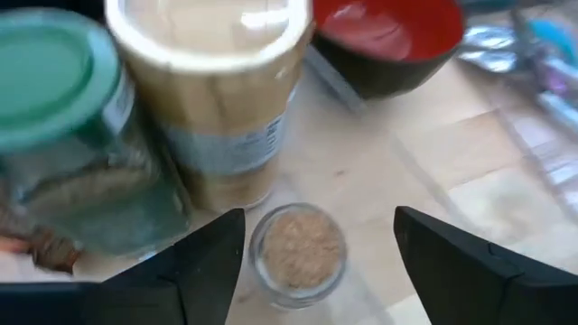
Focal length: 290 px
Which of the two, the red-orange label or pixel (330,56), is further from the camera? Not visible
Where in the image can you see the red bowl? (388,41)
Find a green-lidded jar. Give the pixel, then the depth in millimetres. (63,127), 69 mm
